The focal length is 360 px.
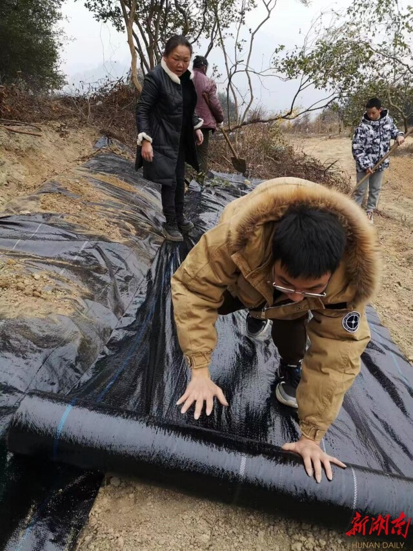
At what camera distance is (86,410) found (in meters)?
1.21

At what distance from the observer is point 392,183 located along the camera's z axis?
278 inches

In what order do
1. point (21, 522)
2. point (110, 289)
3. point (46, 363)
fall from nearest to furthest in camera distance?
point (21, 522)
point (46, 363)
point (110, 289)

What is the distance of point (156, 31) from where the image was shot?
21.4 feet

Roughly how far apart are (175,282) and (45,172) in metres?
3.23

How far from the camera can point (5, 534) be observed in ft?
3.57

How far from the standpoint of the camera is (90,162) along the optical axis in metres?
3.93

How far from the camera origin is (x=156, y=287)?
2289mm

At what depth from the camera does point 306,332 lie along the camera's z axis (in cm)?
167

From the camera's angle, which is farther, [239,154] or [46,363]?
[239,154]

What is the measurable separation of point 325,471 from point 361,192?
418 cm

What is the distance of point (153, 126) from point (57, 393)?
6.79 ft

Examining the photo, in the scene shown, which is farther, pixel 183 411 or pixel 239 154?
pixel 239 154

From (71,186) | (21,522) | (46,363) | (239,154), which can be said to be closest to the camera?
(21,522)

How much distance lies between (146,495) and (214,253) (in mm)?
922

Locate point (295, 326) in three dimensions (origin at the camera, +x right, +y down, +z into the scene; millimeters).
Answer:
(394, 225, 1566)

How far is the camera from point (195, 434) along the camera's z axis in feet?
3.95

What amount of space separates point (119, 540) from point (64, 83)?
33.4ft

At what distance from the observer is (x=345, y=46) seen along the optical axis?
5.55 m

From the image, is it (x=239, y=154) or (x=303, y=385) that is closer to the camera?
(x=303, y=385)

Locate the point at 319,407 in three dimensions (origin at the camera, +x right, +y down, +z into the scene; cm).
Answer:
(38, 44, 120)

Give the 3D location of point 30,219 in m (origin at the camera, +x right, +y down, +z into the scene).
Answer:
(-1.19, -0.38, 2.39)

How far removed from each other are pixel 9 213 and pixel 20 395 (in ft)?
5.03
